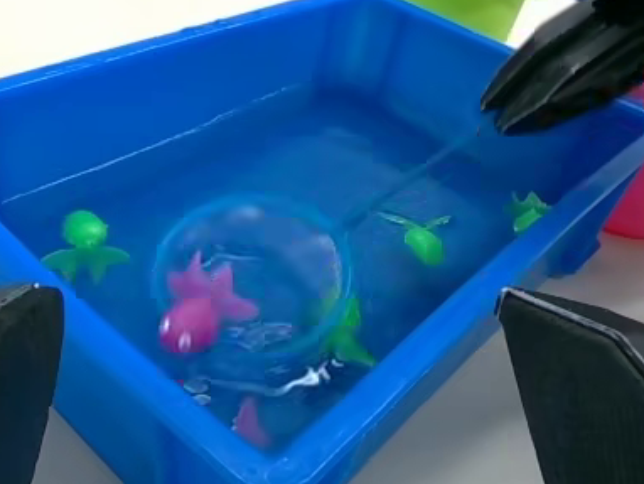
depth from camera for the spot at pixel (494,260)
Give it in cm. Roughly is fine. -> 19 cm
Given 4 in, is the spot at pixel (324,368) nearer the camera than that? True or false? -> false
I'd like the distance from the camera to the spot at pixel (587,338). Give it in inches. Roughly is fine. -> 3 in
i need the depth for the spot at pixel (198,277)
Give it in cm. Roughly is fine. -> 24 cm
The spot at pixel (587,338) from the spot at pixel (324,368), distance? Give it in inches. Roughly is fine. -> 6 in
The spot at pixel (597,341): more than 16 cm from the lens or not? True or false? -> false
